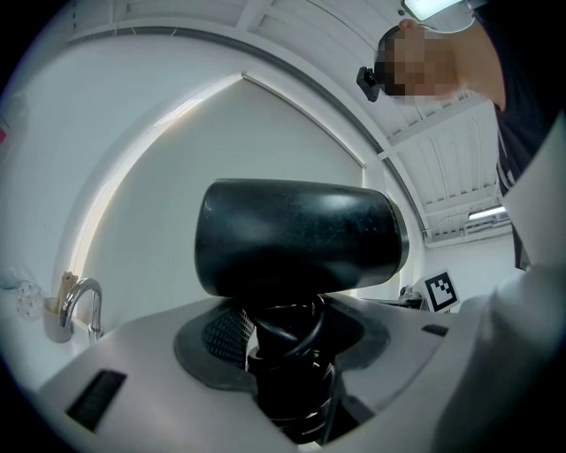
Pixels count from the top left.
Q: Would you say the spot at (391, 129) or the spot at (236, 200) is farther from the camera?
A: The spot at (391, 129) is more distant.
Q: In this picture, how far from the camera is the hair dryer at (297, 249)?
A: The hair dryer at (297, 249) sits about 2.8 inches away.
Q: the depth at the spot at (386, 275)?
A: The spot at (386, 275) sits about 3.2 inches away.
